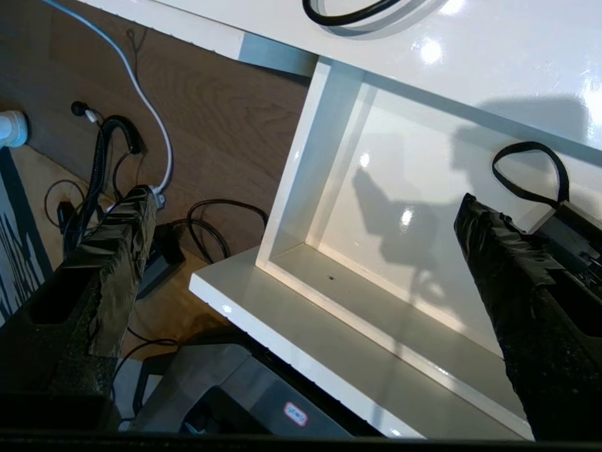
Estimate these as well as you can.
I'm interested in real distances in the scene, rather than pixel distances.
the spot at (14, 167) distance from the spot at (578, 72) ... 61.5 in
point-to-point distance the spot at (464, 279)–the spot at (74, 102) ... 40.4 in
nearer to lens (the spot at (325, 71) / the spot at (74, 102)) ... the spot at (325, 71)
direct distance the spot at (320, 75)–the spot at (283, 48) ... 1.3 in
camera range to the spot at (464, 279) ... 13.7 in
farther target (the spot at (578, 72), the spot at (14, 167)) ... the spot at (14, 167)
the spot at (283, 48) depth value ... 11.6 in
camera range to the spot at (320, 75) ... 12.0 in
